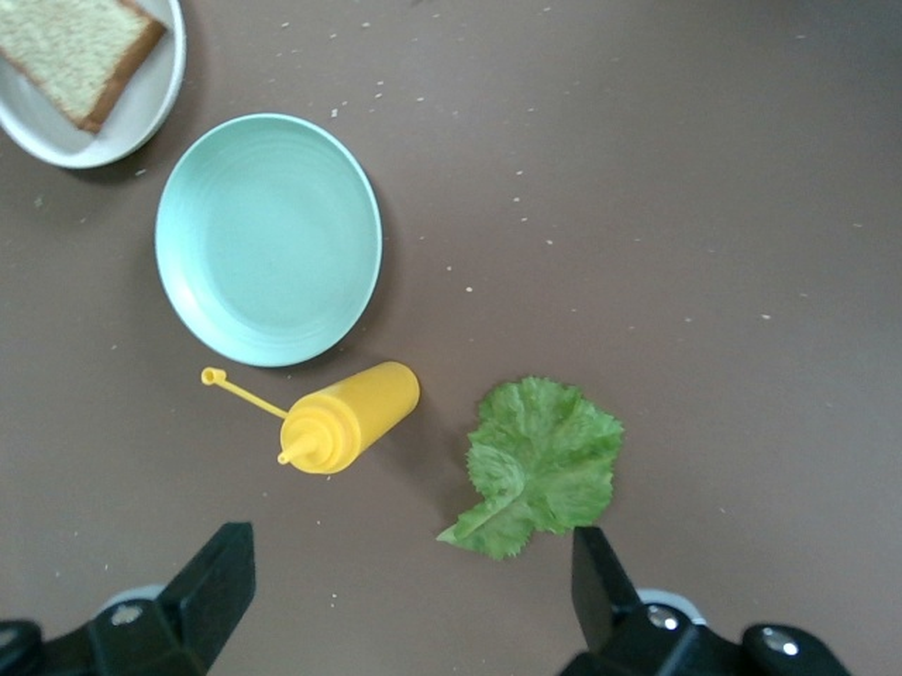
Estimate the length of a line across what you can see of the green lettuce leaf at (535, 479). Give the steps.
True span ~ 14.2 cm
Edge pixels: (512, 555), (565, 385)
Apparent span = sqrt((565 - 512)**2 + (555 - 385)**2) = 178 px
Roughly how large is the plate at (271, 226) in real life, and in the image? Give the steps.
True span ~ 19.6 cm
Edge pixels: (268, 114), (268, 365)
Apparent span = 365 - 114 = 251 px
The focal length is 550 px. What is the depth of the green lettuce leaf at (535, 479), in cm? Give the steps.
Depth = focal length * true span / apparent span = 550 * 14.2 / 178 = 43.9 cm
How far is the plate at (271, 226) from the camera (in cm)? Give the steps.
Depth = focal length * true span / apparent span = 550 * 19.6 / 251 = 42.9 cm
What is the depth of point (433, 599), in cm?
45.7
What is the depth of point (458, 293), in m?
0.427
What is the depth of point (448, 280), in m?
0.428
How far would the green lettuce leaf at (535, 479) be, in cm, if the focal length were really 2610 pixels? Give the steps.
Depth = focal length * true span / apparent span = 2610 * 14.2 / 178 = 208.2 cm
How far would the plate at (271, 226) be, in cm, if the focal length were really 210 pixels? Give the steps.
Depth = focal length * true span / apparent span = 210 * 19.6 / 251 = 16.4 cm
